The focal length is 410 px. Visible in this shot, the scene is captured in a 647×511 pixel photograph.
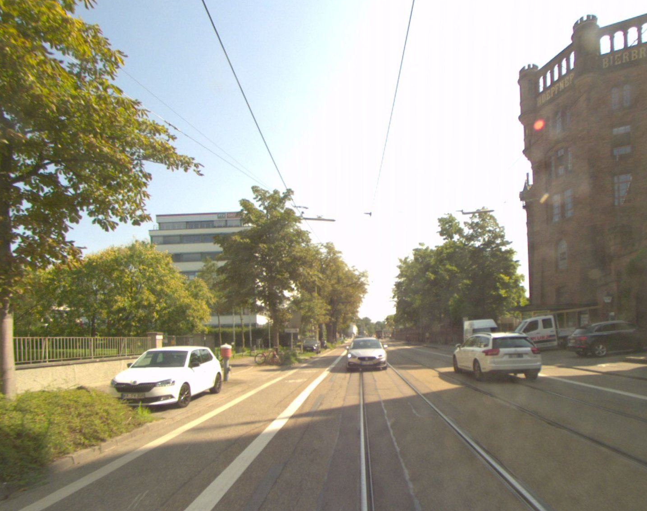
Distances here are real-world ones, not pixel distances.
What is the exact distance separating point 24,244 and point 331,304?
4829cm

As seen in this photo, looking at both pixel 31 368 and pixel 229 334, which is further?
pixel 229 334

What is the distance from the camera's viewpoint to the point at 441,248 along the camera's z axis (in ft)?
206

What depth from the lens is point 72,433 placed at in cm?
594

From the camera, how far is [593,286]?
28110 millimetres

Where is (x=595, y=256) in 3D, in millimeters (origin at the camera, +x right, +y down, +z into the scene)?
(19604, 72, 28540)

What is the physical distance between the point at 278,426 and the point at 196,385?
3.97 meters

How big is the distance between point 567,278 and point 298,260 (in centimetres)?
2166

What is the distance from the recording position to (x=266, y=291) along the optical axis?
22.8 m

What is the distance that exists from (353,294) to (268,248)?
35.0 m

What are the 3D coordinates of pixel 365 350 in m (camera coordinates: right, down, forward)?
(1.99, 4.34, 18.35)

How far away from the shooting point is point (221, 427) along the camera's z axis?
7676 millimetres

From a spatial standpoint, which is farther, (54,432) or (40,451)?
(54,432)

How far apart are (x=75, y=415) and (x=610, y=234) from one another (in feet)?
97.8

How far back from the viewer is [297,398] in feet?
35.1

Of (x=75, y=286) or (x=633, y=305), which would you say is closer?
(x=633, y=305)

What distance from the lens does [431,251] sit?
201ft

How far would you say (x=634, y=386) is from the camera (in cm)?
1025

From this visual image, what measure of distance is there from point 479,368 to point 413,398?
3.05 m

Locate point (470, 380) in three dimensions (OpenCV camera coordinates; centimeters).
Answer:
(485, 407, 1264)

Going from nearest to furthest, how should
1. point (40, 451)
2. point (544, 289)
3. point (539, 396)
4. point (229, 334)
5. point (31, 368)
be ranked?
1. point (40, 451)
2. point (539, 396)
3. point (31, 368)
4. point (544, 289)
5. point (229, 334)

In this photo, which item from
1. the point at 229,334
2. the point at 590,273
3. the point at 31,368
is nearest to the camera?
the point at 31,368

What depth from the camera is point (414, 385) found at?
39.6 feet
